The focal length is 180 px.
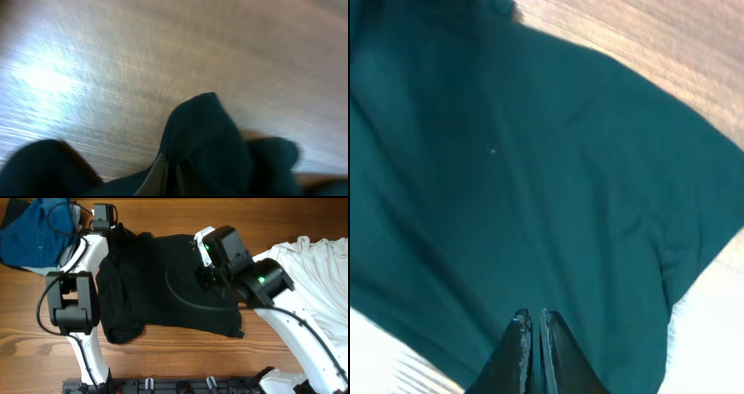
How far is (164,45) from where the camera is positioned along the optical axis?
16.2 cm

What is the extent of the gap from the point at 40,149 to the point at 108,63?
0.08 metres

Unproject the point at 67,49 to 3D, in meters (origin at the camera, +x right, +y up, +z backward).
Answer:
(-0.088, 0.041, -0.144)

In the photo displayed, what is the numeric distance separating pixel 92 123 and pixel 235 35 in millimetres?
159

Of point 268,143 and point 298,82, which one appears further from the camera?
point 298,82

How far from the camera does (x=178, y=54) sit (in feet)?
0.54

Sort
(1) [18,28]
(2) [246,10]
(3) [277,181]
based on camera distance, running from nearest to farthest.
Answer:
1. (1) [18,28]
2. (3) [277,181]
3. (2) [246,10]

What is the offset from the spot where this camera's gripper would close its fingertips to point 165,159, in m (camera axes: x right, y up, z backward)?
(-0.003, 0.005, 0.012)

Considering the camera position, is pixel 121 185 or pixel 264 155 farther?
pixel 264 155

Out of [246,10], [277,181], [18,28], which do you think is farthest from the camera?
[246,10]

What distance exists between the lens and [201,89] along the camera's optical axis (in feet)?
0.54

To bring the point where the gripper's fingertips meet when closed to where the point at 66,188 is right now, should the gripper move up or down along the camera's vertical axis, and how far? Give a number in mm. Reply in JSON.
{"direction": "down", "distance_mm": 34}

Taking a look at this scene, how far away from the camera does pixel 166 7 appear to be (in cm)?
16.7

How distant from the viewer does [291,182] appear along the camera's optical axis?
0.17 meters

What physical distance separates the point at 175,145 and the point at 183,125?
0.059 ft

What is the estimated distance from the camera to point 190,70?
0.542 ft

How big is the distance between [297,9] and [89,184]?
0.903ft

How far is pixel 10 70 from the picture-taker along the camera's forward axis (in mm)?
134

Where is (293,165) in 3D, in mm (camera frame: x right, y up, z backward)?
(119, -66, -174)

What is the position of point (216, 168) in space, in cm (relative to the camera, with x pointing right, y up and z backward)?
(3.7, -6.0, -15.3)

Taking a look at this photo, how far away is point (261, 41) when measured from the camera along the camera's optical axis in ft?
0.61

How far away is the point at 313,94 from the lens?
0.19 m

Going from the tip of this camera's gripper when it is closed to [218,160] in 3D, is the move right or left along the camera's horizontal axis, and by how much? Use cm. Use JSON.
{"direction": "right", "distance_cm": 4.0}

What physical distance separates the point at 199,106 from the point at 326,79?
158 mm

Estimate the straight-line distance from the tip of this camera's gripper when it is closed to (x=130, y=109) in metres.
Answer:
0.07

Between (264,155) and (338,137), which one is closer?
(264,155)

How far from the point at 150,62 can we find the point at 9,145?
0.12m
